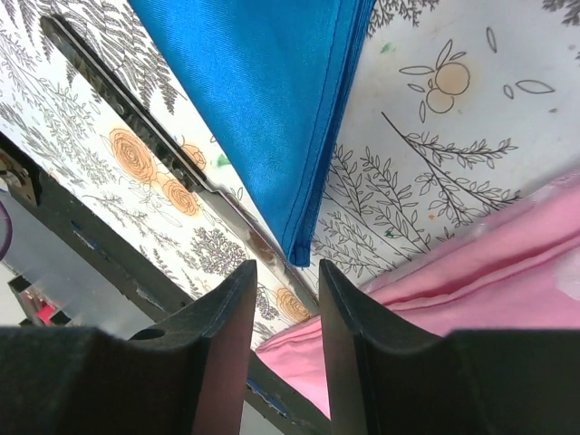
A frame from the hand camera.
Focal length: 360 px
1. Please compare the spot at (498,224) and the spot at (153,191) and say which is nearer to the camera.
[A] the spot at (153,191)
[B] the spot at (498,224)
B
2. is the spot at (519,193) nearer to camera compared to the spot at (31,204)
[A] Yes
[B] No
A
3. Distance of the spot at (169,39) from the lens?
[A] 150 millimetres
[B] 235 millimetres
A
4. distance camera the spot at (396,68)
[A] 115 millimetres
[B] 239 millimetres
A
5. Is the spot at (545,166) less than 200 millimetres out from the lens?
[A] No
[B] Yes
B
